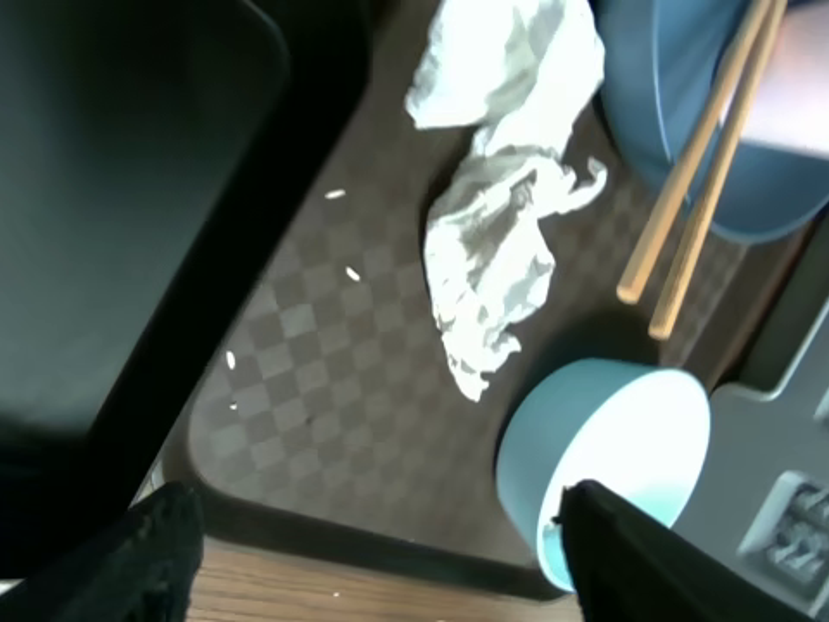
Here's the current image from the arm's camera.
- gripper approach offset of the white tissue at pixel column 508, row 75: 147 mm
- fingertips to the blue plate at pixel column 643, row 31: 196 mm
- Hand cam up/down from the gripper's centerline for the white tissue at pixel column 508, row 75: Up
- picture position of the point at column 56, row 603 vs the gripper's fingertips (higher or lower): Lower
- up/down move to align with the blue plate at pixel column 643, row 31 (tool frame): 75 mm up
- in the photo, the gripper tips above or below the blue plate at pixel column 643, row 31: Below
